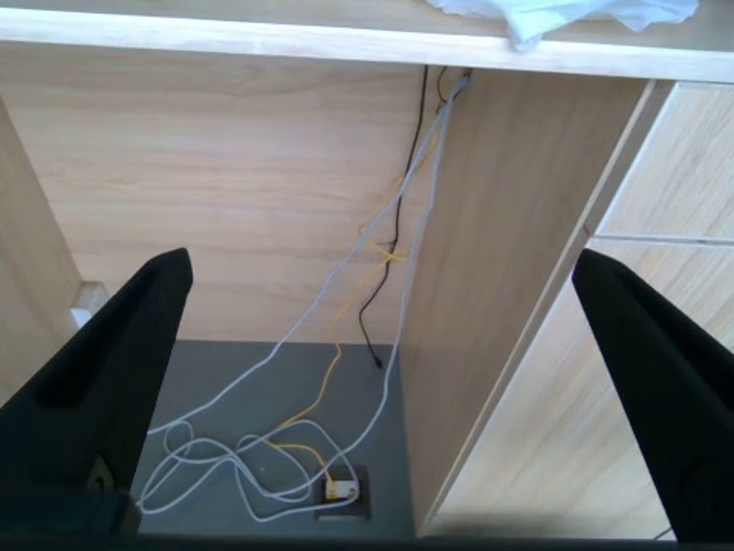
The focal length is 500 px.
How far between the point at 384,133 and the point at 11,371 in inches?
29.66

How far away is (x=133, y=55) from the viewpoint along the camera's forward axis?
79.0 centimetres

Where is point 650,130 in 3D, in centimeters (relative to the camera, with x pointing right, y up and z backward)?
(18.8, 9.5, -35.1)

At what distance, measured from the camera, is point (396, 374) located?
1.219 m

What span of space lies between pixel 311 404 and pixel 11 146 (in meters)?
0.755

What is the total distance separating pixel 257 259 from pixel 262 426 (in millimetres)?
363

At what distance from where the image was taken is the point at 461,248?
30.12 inches

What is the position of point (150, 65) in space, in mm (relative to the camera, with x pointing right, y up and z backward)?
(-332, 322, -791)

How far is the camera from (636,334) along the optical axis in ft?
0.331

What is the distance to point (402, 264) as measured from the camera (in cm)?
107.5

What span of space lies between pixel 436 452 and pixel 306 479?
330 mm

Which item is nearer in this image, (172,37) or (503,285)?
(172,37)

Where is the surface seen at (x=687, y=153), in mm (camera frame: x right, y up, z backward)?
(218, 83, -362)

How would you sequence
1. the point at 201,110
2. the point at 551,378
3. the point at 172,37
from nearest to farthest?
the point at 172,37 → the point at 551,378 → the point at 201,110

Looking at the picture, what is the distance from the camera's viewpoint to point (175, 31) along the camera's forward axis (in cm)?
28.9

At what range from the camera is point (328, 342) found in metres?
1.262

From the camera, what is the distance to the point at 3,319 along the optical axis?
83.8cm

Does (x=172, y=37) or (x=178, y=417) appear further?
(x=178, y=417)

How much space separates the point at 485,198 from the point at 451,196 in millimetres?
161

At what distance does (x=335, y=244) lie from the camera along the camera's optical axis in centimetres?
104.7

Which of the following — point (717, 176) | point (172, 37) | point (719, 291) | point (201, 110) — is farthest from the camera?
point (201, 110)

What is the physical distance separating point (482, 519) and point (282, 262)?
23.98 inches
